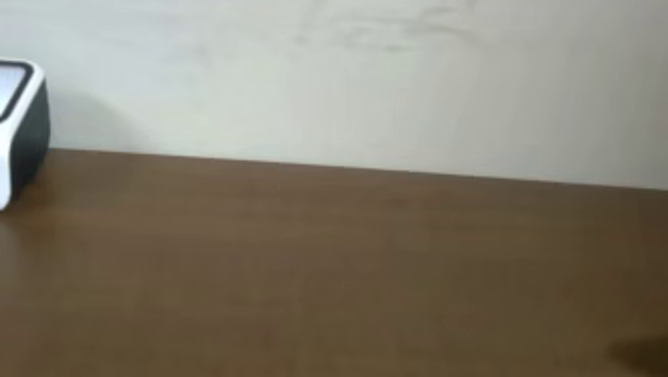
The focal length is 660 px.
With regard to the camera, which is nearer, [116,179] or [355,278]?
[355,278]

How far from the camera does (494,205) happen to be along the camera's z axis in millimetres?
596

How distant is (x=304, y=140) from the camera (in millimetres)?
631

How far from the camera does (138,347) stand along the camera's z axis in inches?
14.51

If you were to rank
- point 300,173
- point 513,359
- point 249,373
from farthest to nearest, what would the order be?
point 300,173
point 513,359
point 249,373

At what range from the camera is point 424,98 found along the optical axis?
0.621 m

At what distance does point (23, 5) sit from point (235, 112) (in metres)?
0.208

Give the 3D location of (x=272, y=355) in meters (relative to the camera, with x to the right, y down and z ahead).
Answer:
(-0.037, 0.098, 0.377)

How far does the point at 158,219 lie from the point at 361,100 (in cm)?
22.2

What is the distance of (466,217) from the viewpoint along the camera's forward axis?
569 mm

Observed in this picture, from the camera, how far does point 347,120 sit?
62.5cm

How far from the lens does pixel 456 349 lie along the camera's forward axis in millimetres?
401

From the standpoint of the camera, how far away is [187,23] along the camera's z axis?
579mm

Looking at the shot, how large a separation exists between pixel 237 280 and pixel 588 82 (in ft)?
1.238

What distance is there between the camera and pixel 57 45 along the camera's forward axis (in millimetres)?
580

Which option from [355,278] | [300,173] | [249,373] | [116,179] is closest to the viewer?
[249,373]

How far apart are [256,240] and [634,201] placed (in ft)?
1.199

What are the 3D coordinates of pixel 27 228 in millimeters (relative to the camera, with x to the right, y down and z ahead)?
(-233, 30, 478)

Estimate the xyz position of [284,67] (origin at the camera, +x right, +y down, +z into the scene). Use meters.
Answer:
(-0.046, -0.107, 0.601)

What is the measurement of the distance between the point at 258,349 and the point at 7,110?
0.942 feet

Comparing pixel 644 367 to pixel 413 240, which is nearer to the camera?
pixel 644 367

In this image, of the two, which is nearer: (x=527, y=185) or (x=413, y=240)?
(x=413, y=240)

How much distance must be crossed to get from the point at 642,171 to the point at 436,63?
233mm
